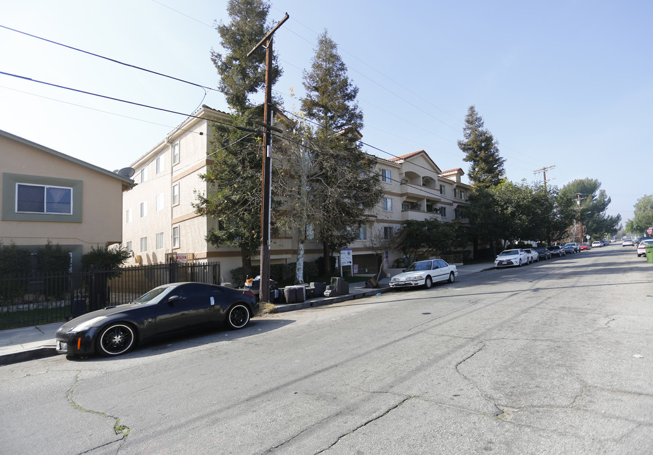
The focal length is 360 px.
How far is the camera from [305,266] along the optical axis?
2298 cm

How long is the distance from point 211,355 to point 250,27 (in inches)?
700

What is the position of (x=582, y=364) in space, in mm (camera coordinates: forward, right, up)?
(5249, 3690, -1979)

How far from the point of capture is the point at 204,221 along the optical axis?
1962 centimetres

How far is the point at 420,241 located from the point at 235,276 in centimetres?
1544

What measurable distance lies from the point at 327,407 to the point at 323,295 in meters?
11.4

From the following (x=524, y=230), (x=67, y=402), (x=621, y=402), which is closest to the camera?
(x=621, y=402)

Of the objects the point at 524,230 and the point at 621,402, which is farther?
the point at 524,230

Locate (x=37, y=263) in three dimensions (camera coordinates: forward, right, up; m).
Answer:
(14.72, -11.66, -1.46)

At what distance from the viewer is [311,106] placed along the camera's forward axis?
22.1 m

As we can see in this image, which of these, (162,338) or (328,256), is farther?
(328,256)

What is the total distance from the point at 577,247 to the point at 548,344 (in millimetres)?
61723

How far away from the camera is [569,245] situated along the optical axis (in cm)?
5315

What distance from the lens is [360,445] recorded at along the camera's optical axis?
328 cm

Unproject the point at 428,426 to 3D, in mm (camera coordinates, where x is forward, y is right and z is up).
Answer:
(3568, 1001, -1952)

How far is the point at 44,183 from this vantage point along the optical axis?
15653mm

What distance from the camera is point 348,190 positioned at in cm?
1911

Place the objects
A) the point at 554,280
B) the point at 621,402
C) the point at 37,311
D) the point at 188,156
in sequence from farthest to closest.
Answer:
the point at 188,156 > the point at 554,280 > the point at 37,311 > the point at 621,402

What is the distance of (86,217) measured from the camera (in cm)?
1659

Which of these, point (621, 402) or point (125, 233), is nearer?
point (621, 402)

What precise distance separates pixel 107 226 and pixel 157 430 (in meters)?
16.0

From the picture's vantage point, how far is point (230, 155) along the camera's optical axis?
1832 centimetres

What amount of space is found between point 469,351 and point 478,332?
1.53 metres
